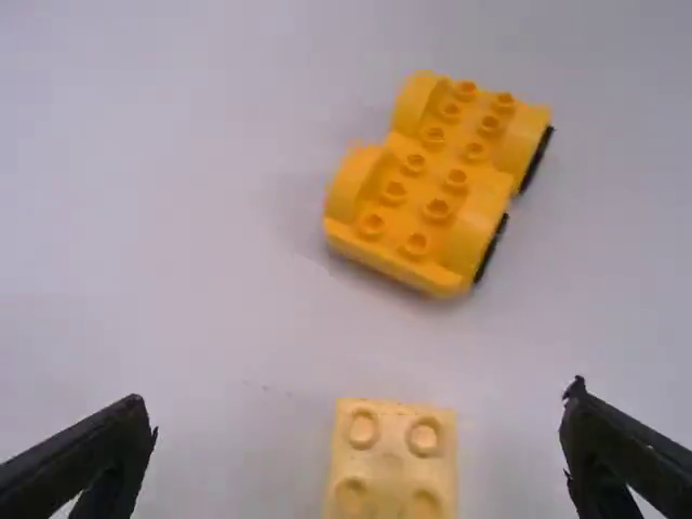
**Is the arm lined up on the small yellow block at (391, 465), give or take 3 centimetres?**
yep

